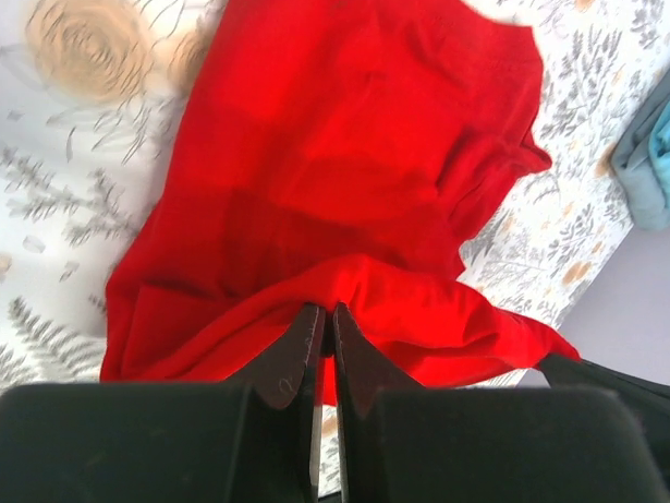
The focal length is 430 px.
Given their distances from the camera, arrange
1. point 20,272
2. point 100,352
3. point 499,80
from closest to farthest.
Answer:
point 20,272 < point 100,352 < point 499,80

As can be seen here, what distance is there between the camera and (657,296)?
2.112ft

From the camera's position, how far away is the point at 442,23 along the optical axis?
0.237 meters

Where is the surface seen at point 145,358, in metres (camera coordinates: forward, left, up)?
(0.193, 0.087, -0.049)

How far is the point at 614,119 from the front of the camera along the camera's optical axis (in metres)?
0.429

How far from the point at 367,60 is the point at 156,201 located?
127mm

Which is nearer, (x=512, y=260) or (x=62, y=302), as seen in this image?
(x=62, y=302)

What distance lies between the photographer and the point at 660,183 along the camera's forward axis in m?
0.488

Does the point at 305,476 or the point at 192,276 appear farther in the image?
the point at 192,276

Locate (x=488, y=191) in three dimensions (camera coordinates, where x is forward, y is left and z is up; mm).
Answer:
(336, -120, 47)

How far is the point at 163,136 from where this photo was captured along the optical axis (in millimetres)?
181

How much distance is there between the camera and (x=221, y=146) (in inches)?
7.44

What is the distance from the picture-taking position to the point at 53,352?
7.89 inches

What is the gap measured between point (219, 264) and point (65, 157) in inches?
3.18

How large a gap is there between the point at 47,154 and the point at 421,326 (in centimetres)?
17.8

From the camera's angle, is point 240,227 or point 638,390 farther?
point 638,390

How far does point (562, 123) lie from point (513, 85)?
0.358 feet

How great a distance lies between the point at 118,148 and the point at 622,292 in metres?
0.744

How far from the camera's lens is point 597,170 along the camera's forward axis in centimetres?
46.6

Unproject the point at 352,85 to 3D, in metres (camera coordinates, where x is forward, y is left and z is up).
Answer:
(0.221, -0.009, 0.085)

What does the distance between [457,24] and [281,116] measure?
121 mm

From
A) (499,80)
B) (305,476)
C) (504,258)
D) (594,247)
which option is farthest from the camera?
(594,247)

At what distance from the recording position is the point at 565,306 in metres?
0.653
